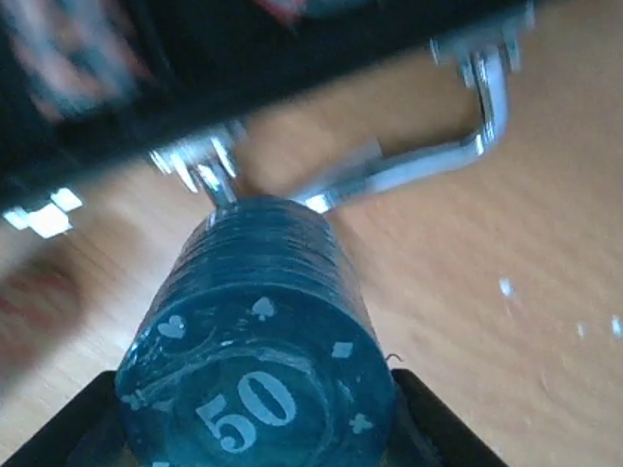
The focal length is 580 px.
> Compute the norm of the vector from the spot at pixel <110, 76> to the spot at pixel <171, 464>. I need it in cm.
About 12.4cm.
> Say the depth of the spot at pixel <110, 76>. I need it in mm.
Depth: 168mm.
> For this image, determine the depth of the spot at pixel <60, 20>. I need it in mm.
162mm.
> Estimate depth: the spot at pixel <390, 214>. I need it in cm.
Approximately 21.8cm.
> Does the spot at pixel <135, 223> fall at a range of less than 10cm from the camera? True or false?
False.
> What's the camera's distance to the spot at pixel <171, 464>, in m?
I'd estimate 0.083m.
